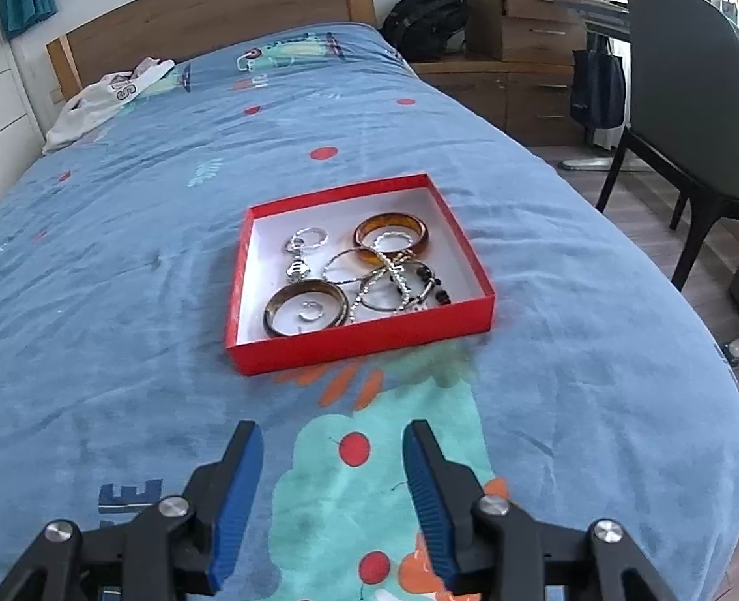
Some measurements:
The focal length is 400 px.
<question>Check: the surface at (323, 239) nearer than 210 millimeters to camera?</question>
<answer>no</answer>
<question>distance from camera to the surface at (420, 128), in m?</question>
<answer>around 0.649 meters</answer>
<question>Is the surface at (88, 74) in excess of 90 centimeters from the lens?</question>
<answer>yes</answer>
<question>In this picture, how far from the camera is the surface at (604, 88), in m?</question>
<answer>around 1.289 meters</answer>
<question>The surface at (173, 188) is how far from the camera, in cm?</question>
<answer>around 58.5 centimeters</answer>
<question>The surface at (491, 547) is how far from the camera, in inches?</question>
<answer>around 2.7 inches</answer>
